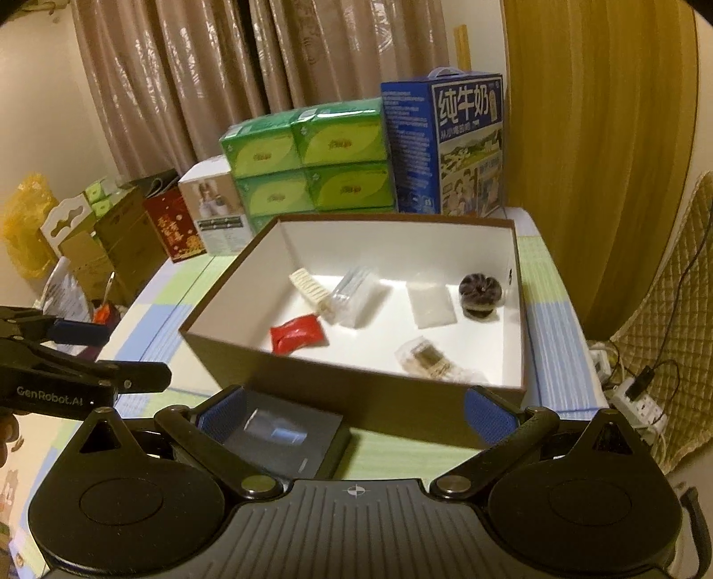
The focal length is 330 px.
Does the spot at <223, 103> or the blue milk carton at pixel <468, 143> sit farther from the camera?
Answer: The spot at <223, 103>.
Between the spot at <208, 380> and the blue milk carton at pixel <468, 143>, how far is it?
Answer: 527mm.
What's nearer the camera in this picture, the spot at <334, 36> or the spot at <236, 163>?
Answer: The spot at <236, 163>.
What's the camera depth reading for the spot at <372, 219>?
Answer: 435mm.
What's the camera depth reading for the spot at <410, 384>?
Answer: 244mm.
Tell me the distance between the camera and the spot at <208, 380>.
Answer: 421mm.
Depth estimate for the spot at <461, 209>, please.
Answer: 532mm.
